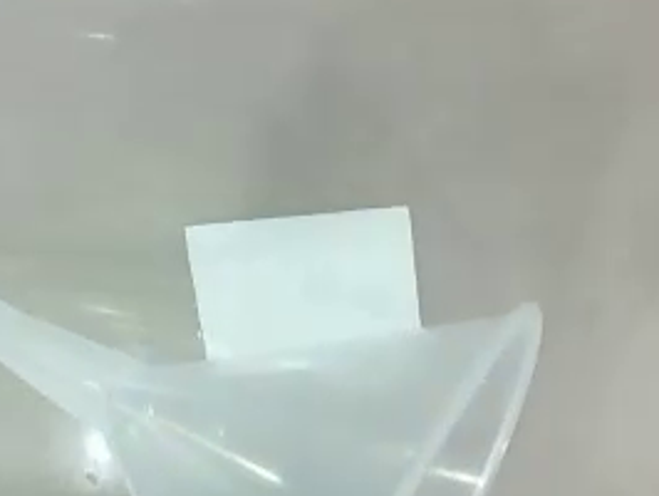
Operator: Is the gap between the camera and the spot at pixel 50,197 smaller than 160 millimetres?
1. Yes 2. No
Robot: 2
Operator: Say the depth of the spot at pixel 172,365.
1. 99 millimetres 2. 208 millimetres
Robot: 2
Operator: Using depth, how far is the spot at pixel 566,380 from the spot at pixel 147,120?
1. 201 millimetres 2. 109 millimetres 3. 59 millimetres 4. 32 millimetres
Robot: 2
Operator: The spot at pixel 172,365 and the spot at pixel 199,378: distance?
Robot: 7 millimetres
